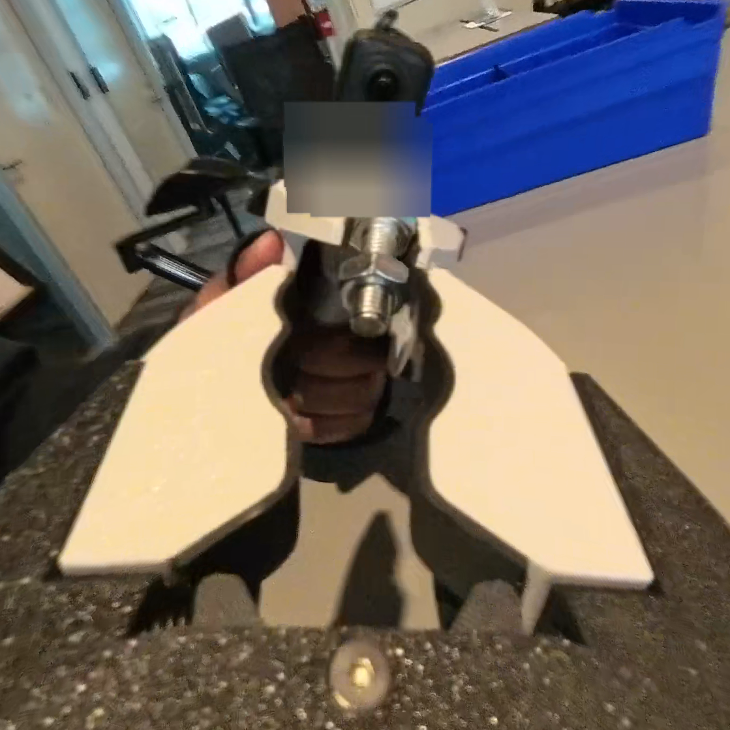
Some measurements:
How far is pixel (261,8) beyond pixel (501,55) as seen from the camera? (Unit: cm) Round it. Number only. 389
From this vantage point, how far off is the hex nut near (372,275)? (Unit: cm) Round it. Number only. 12
Depth check: which is nearer the camera, pixel (560,289) or pixel (29,398)? pixel (560,289)
How far away from the viewer does pixel (21,175) sit? (Unit: cm) Round it. Number only. 233
Is pixel (430,463) nearer than 5 centimeters to the camera or not? (yes/no) no
Find the distance between pixel (183,613) and the camera. (Unit: cm) Round it. Number only. 7
